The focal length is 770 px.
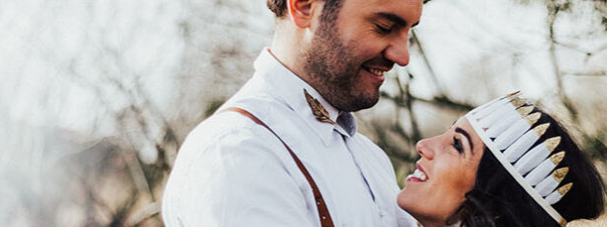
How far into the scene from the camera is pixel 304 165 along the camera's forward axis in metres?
1.67

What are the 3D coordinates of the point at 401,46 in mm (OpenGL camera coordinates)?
(246, 170, -1941)

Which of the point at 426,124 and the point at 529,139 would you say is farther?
the point at 426,124

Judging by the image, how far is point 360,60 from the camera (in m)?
1.93

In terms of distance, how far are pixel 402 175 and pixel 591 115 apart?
5.67 ft

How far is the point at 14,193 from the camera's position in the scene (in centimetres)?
963

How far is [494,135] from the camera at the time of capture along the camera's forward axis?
6.47 feet

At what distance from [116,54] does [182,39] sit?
124 cm

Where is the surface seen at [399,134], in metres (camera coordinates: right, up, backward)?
(1.00, -0.22, -8.00)

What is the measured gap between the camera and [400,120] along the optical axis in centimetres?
786

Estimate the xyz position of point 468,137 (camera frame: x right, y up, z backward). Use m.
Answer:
(0.43, -0.06, -2.01)

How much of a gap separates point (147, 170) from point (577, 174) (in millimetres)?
8672

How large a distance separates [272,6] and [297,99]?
0.36m

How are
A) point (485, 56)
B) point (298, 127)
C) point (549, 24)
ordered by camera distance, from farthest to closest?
point (485, 56)
point (549, 24)
point (298, 127)

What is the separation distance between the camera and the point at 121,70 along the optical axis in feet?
34.1

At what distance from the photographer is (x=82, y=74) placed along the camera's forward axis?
10.2 metres

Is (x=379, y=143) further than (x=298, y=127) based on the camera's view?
Yes

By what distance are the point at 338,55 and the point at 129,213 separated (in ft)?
28.9

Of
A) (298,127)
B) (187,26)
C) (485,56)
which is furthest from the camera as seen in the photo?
(187,26)

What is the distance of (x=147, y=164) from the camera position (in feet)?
33.4

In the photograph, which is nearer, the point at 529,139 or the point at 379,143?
the point at 529,139

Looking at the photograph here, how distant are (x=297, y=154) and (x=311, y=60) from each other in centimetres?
33

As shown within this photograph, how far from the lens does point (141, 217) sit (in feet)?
32.3
